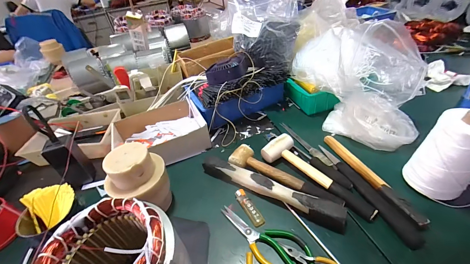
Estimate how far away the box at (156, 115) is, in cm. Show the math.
Opposite edges: (112, 149), (205, 120)
Actual size: about 27.9 cm
Size in the image = sqrt((205 - 112)^2 + (149 - 120)^2) = 97 px
Focal length: about 220 px
Distance from the camera = focal length * actual size / size in the image = 220 * 27.9 / 97 = 63.3 cm
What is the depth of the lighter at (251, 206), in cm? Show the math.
Opposite edges: (237, 190), (261, 225)
Actual size: about 8.8 cm
Size in the image = sqrt((261 - 237)^2 + (225 - 190)^2) = 42 px
Distance from the camera = focal length * actual size / size in the image = 220 * 8.8 / 42 = 46.1 cm
